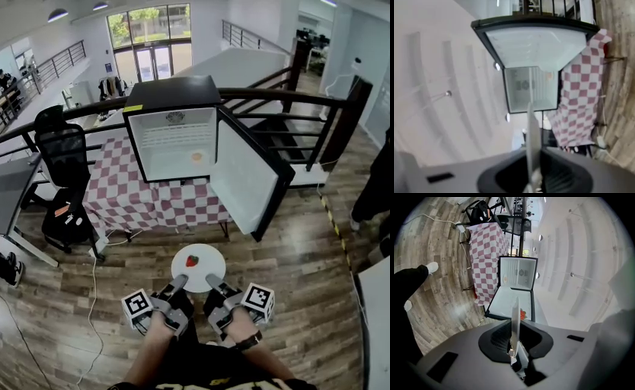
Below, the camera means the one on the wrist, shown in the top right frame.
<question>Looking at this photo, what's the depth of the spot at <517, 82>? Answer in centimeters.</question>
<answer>90.4 centimeters</answer>
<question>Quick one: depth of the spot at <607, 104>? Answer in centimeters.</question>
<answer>77.3 centimeters</answer>
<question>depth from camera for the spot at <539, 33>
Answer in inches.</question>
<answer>11.5 inches</answer>
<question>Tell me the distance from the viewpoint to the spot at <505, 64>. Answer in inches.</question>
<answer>23.4 inches</answer>
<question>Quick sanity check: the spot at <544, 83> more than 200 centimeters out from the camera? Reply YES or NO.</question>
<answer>NO</answer>
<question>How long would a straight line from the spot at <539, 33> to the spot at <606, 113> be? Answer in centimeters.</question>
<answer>127.3 centimeters</answer>
